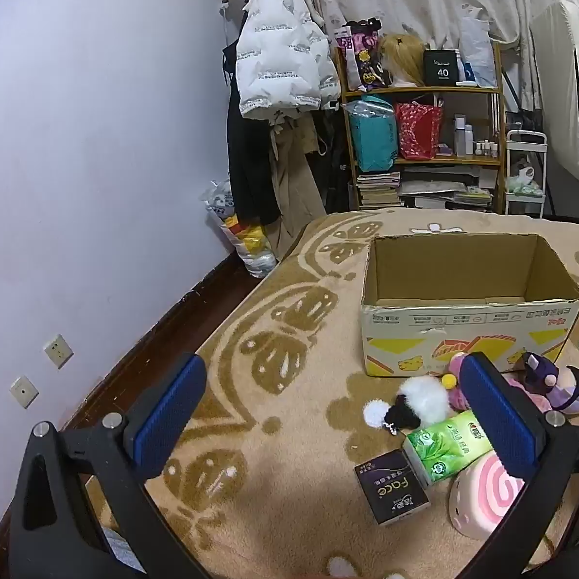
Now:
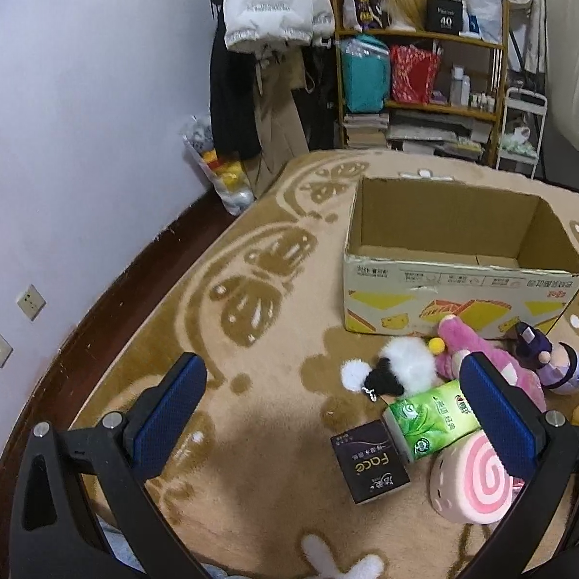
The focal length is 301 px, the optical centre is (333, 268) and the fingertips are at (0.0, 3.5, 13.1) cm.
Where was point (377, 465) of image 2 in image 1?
[397, 488]
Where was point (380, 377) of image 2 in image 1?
[398, 411]
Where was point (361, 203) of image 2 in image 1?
[375, 261]
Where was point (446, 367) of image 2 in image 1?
[459, 400]
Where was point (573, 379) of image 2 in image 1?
out of view
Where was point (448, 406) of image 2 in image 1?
[462, 433]
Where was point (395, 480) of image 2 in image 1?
[415, 501]
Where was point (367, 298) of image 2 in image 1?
[383, 344]
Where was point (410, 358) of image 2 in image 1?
[425, 393]
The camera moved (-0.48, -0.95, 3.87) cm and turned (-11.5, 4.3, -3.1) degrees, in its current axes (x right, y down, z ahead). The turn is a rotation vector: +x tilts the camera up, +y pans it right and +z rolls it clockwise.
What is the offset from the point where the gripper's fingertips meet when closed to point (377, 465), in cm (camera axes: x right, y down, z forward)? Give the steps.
Match in image 1: (397, 488)
Lens distortion: too large to triangulate
Depth by eye: about 19.6 cm
Right of the camera: about 3.4 cm
Down from the camera: about 15.4 cm
From the fingertips = (right, down, depth) - fingertips = (3.4, 15.4, 19.6) - (0.0, 3.5, 13.1) = (3.4, 11.9, 6.5) cm
If I closed now, would that point be between the fingertips? no
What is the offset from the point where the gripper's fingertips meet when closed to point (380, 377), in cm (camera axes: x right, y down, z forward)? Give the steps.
Match in image 1: (398, 411)
Lens distortion: too large to triangulate
Depth by eye: about 24.7 cm
Right of the camera: about 4.1 cm
Down from the camera: about 9.5 cm
From the fingertips = (right, down, depth) - fingertips = (4.1, 9.5, 24.7) - (0.0, 3.5, 13.1) = (4.1, 6.0, 11.6) cm
If I closed now, would that point be between the fingertips? no
